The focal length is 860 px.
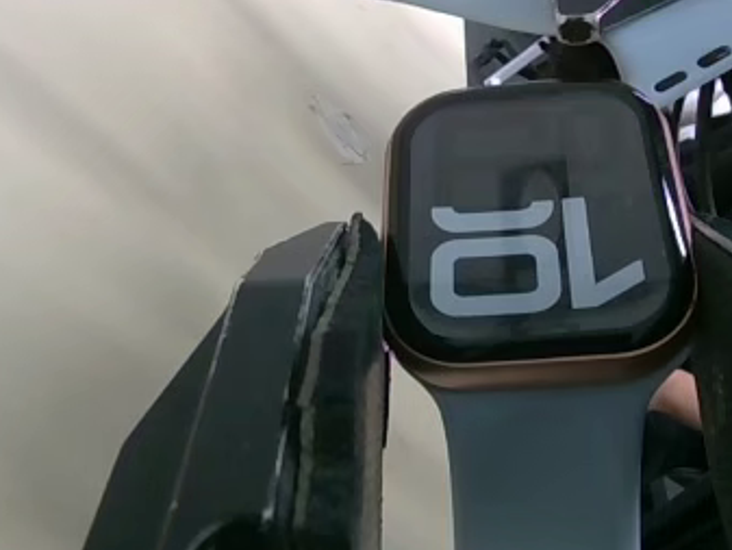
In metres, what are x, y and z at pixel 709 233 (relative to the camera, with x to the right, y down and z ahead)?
(0.038, -0.004, 0.092)

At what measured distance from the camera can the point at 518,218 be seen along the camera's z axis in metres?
0.10

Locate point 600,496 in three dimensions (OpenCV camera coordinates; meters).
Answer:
(0.026, 0.024, 0.095)

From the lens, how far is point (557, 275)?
92 mm

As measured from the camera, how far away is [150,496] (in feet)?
0.21

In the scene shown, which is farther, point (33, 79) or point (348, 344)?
point (33, 79)

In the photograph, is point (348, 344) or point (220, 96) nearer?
point (348, 344)

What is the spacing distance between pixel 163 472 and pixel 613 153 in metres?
0.06

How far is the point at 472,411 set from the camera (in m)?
0.09

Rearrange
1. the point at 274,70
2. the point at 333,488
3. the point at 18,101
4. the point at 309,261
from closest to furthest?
the point at 333,488
the point at 309,261
the point at 18,101
the point at 274,70

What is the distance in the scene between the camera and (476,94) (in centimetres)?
10.8

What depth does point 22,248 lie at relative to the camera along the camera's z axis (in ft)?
0.57

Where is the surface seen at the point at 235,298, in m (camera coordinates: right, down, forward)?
(-0.012, 0.002, 0.082)

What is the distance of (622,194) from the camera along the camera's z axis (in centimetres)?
9.7

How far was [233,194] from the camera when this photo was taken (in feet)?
0.77

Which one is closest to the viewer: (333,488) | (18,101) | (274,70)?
(333,488)

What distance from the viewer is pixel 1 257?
168 mm

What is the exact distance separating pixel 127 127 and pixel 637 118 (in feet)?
0.48

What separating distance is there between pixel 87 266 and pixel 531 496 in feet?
0.39

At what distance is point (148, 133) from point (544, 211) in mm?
147

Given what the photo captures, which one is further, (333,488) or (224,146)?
(224,146)
